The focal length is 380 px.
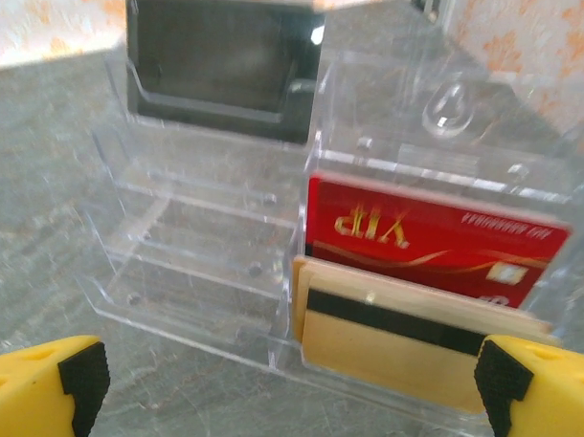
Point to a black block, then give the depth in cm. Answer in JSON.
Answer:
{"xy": [219, 62], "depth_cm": 15.6}

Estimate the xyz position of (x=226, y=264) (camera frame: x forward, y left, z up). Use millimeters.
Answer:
(208, 36, -25)

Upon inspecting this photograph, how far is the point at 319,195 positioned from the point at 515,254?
0.073m

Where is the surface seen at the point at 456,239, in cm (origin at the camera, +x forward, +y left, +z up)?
(13.7, -6.0, -0.8)

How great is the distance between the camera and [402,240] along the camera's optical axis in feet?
0.474

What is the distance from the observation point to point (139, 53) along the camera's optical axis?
0.164m

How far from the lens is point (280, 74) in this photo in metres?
0.150

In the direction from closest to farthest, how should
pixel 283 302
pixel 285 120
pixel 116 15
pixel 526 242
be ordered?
pixel 526 242
pixel 285 120
pixel 283 302
pixel 116 15

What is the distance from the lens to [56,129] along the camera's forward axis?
0.949 ft

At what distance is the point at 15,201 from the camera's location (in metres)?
0.244

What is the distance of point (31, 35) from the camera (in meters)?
0.366

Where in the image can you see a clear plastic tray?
(200, 225)

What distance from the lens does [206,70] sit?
0.519 feet

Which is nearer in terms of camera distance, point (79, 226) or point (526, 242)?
point (526, 242)

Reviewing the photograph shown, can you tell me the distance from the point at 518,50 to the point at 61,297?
1.363 ft

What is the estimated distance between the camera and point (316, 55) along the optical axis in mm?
144

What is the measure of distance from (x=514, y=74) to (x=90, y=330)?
1.322 feet

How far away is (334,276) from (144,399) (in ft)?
0.345

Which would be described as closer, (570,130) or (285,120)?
(285,120)
